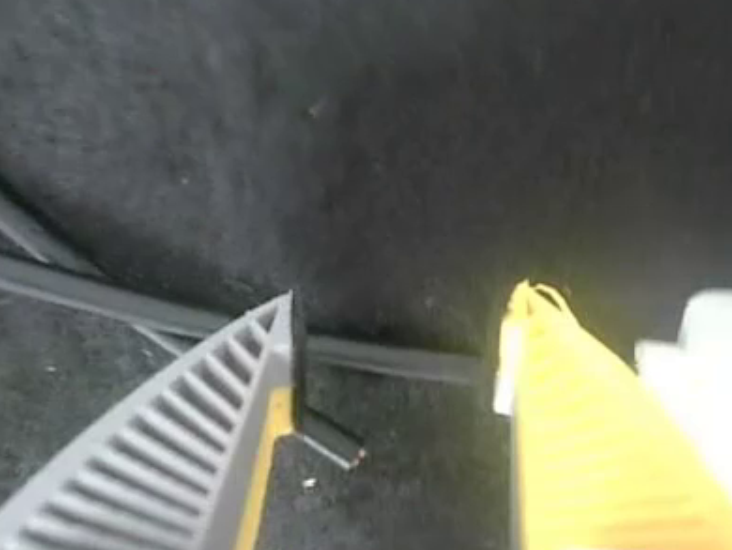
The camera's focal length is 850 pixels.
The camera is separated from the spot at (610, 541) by 86 millimeters.
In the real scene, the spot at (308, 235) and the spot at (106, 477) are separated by 48 millimeters, point to point.
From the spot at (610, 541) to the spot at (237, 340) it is 53 millimeters.
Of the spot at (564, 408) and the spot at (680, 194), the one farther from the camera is the spot at (680, 194).
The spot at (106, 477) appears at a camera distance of 93 millimeters.
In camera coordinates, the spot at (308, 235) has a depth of 128 millimeters.
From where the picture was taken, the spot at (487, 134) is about 123 millimeters away.
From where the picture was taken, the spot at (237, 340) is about 114 millimeters away.
